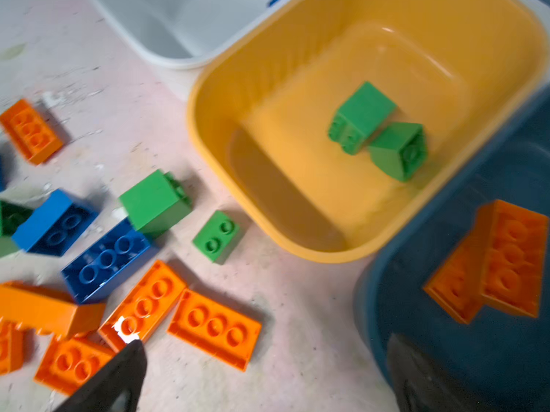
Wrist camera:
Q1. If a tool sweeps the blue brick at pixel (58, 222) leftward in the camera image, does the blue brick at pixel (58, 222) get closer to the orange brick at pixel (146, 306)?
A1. no

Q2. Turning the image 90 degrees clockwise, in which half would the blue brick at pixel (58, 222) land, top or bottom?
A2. top

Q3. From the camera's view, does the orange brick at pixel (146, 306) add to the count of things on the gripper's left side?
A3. yes

